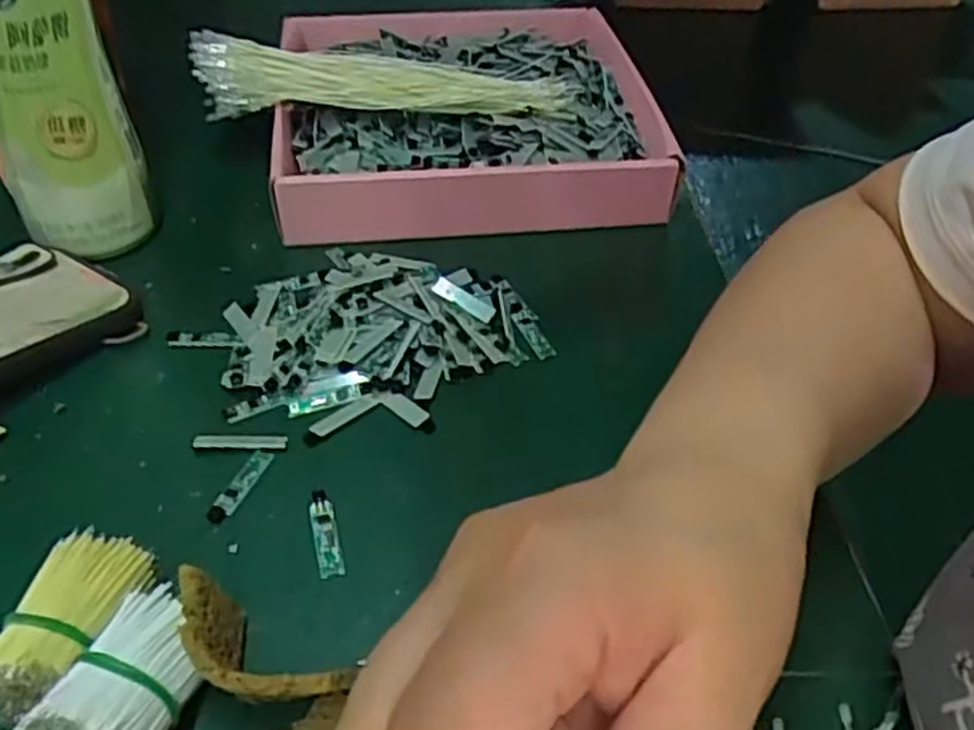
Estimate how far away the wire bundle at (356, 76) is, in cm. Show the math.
Endpoints: (197, 78), (561, 81)
True span ~ 20.8 cm
Span in pixels = sqrt((561 - 197)**2 + (81 - 78)**2) = 364 px
Focal length ~ 840 px
Depth = focal length * true span / span in pixels = 840 * 20.8 / 364 = 48.0 cm
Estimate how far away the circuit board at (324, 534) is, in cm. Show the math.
Endpoints: (317, 490), (334, 577)
True span ~ 3.3 cm
Span in pixels = sqrt((334 - 317)**2 + (577 - 490)**2) = 89 px
Depth = focal length * true span / span in pixels = 840 * 3.3 / 89 = 31.1 cm
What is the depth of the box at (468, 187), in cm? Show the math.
Endpoints: (269, 168), (682, 152)
True span ~ 25.3 cm
Span in pixels = sqrt((682 - 269)**2 + (168 - 152)**2) = 413 px
Depth = focal length * true span / span in pixels = 840 * 25.3 / 413 = 51.5 cm
